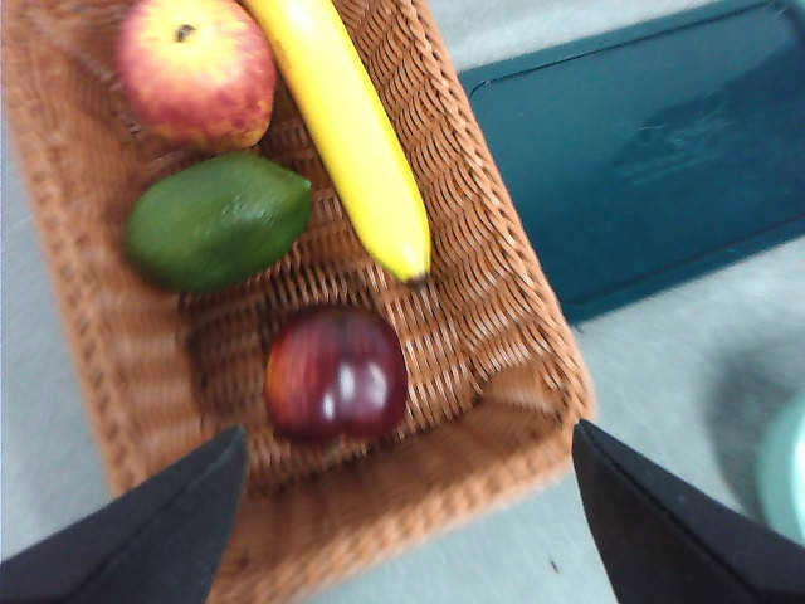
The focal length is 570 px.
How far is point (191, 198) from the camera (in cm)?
24.3
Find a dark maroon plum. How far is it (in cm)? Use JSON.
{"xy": [336, 373], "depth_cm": 23.7}
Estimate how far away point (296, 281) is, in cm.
29.6
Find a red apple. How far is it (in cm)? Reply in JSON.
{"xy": [199, 69], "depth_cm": 24.4}
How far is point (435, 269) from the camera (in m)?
0.303
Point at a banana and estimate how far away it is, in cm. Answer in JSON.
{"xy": [352, 125], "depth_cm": 27.1}
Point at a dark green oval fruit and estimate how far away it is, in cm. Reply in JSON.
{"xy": [218, 220], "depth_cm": 24.5}
